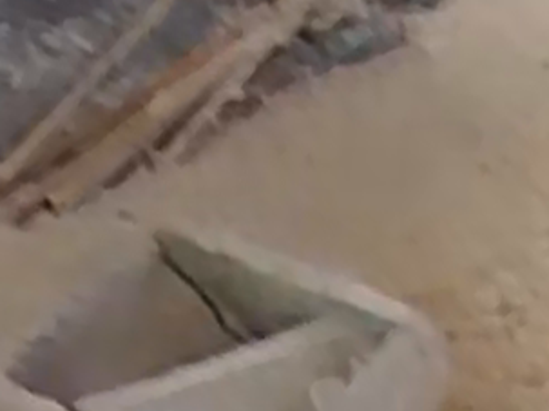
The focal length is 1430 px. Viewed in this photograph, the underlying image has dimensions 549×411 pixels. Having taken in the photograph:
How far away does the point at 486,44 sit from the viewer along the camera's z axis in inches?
47.48

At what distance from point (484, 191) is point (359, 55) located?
0.695 ft

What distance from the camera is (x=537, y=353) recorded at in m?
0.903

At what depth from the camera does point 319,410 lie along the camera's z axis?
0.757 metres

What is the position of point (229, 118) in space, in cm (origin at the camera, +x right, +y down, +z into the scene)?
(-3.6, -6.8, 112.9)

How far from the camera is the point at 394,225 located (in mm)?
1028

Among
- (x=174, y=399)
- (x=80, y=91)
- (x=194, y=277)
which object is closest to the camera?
(x=174, y=399)

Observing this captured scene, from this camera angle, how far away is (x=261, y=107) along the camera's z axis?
1121mm

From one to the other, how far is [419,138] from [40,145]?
28.9 centimetres

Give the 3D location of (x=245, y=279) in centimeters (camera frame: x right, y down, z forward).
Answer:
(-1.7, 4.3, 83.4)

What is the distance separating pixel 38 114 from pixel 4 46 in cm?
5.8

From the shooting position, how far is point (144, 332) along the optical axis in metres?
0.831

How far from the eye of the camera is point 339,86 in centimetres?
114.2

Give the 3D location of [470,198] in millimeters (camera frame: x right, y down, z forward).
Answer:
(138, -4, 1043)

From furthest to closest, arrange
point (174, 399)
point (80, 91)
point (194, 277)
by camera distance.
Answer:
point (80, 91) → point (194, 277) → point (174, 399)

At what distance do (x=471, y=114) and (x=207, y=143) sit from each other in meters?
0.211

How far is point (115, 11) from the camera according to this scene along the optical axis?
0.992 meters

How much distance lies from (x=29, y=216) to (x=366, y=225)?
0.786 feet

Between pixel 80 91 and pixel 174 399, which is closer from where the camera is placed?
pixel 174 399

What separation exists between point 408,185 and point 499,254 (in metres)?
0.088

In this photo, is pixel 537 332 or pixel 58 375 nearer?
pixel 58 375

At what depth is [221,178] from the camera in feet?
3.408

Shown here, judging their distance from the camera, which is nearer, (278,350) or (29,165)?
(278,350)
